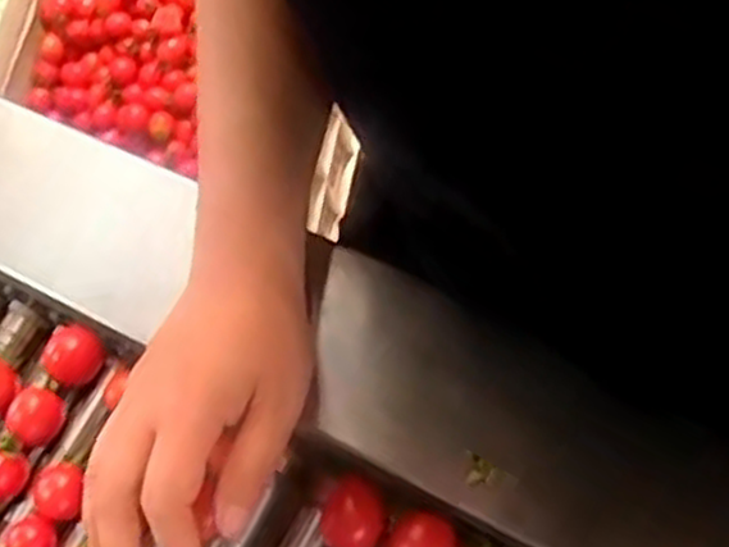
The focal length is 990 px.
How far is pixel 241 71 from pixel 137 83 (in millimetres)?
587

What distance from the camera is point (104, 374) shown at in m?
0.48

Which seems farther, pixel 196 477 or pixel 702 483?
pixel 702 483

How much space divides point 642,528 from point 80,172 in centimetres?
34.0

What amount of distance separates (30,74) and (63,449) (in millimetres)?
630

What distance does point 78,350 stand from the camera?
0.47 metres

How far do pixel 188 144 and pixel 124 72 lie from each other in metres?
0.10

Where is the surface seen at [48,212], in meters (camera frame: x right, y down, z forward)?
(-0.174, -0.034, 0.533)

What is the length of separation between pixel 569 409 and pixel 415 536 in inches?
3.43

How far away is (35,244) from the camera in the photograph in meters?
0.53

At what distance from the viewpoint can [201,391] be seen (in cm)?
37.7

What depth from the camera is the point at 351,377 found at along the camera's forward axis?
44.8 centimetres

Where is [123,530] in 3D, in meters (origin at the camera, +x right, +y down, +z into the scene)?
(-0.093, 0.100, 0.373)

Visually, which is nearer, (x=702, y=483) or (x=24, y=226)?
(x=702, y=483)

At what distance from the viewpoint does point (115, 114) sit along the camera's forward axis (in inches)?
39.19

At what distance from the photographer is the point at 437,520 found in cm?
41.9

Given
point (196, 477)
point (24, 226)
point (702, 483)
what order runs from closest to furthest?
point (196, 477) → point (702, 483) → point (24, 226)

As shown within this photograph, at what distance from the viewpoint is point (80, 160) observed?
546mm

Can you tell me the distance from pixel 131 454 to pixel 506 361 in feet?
0.57

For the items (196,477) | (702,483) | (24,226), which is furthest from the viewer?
(24,226)

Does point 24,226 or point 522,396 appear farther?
point 24,226

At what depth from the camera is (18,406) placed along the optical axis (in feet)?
1.50

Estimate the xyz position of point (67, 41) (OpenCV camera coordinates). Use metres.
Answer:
(-0.303, -0.237, 0.994)
